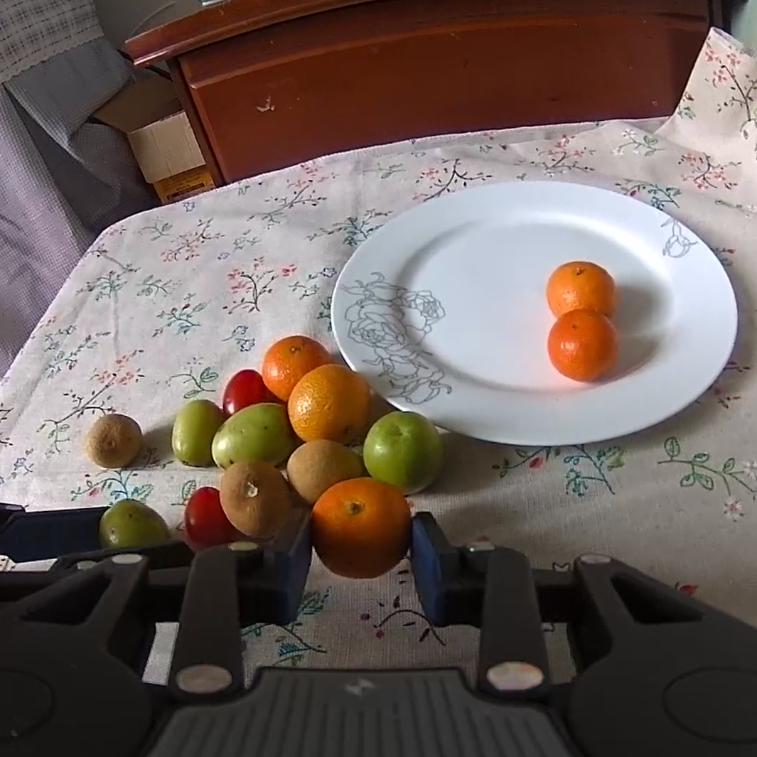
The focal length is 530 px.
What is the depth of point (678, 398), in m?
0.18
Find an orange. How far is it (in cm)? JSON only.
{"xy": [359, 522], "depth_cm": 13.3}
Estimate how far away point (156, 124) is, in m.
0.52
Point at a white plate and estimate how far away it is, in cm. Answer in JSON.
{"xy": [442, 313], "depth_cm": 25.9}
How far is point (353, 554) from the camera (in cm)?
13.2
